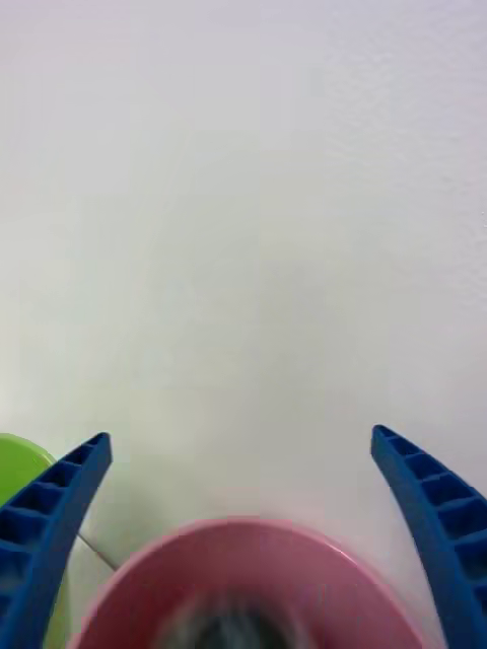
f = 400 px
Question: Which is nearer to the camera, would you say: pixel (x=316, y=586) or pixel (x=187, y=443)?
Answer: pixel (x=316, y=586)

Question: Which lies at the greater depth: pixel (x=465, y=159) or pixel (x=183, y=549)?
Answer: pixel (x=183, y=549)

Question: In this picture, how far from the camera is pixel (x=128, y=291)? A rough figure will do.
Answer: approximately 274 millimeters

